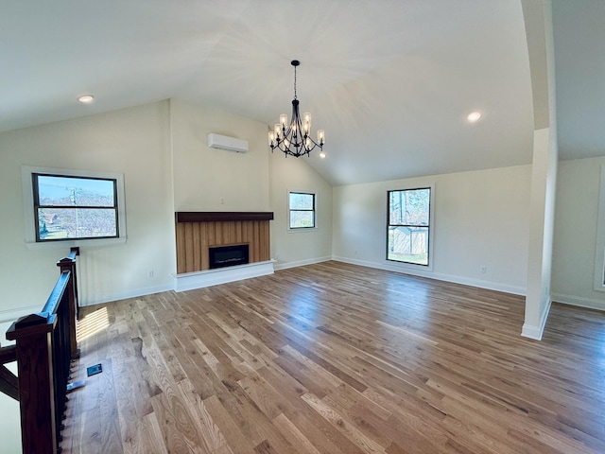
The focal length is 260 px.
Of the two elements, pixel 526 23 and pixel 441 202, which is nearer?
pixel 526 23

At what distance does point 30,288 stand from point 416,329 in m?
5.23

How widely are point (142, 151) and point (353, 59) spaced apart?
3.71 meters

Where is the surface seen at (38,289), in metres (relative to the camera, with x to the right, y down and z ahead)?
(-3.75, 0.89, 3.62)

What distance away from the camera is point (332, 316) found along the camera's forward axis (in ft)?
11.6

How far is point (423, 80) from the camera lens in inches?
140

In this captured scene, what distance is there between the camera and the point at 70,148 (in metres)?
3.77

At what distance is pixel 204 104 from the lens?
4820 mm

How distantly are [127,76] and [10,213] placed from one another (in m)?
2.48

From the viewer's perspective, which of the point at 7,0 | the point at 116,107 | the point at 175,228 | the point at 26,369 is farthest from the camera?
the point at 175,228

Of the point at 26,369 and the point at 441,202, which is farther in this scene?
the point at 441,202

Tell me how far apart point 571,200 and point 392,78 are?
3.40 meters

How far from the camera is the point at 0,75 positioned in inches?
77.9

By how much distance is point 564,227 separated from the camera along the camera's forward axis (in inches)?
160

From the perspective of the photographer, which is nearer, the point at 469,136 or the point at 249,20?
the point at 249,20

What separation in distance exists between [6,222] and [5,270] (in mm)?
633

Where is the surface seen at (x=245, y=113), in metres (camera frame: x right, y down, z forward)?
(-1.18, -2.34, 5.28)

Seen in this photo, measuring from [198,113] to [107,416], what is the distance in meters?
4.67

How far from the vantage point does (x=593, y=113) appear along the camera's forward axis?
3.09 meters

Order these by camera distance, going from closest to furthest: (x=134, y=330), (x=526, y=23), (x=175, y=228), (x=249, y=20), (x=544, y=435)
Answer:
1. (x=544, y=435)
2. (x=526, y=23)
3. (x=249, y=20)
4. (x=134, y=330)
5. (x=175, y=228)

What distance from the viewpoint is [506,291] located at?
456cm

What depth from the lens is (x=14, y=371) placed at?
3037mm

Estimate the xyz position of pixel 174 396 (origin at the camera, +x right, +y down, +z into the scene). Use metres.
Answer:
(-1.00, 1.33, 2.00)
